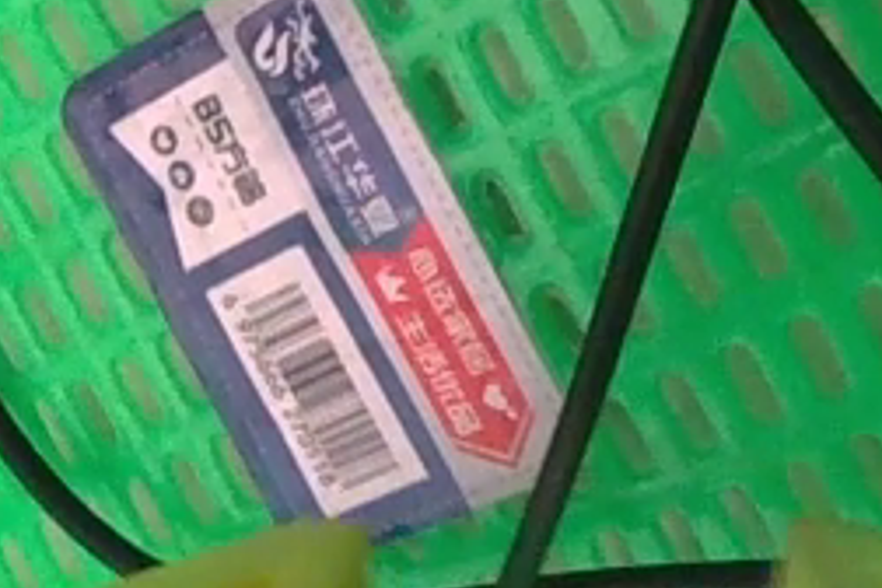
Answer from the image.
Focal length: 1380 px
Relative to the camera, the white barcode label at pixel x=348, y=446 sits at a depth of 13 cm.
